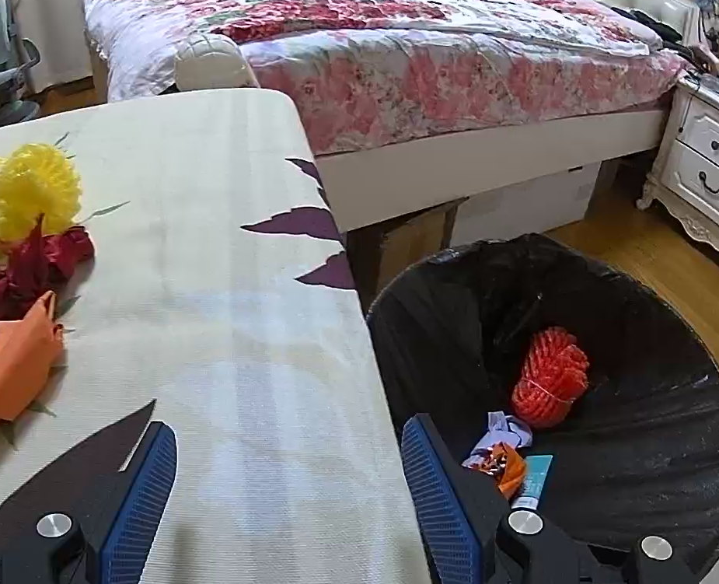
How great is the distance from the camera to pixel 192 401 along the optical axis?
0.149 meters

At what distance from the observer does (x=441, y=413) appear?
0.317 metres

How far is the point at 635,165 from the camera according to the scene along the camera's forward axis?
5.563 feet

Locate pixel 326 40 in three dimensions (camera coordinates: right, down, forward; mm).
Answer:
(-38, -381, 650)

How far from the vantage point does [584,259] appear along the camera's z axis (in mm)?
337

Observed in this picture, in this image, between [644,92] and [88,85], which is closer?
[644,92]

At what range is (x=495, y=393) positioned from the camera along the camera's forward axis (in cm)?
35.9

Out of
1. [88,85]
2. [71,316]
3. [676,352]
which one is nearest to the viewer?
[71,316]

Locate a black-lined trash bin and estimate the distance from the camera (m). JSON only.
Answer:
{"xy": [632, 451], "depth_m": 0.286}

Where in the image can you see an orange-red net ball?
[552,379]

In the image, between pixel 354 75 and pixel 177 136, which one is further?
pixel 354 75

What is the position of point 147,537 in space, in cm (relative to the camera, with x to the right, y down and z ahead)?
(-4.2, 5.0, 8.1)

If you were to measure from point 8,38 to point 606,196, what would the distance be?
278.2 centimetres

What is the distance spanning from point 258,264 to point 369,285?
914mm

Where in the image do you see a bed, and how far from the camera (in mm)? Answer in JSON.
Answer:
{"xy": [399, 47], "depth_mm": 708}

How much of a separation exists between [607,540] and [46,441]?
0.293m

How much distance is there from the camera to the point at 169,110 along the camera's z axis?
33.8 cm

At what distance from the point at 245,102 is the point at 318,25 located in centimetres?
40.4

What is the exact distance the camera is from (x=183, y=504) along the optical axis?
122 millimetres

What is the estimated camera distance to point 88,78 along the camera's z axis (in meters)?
2.315
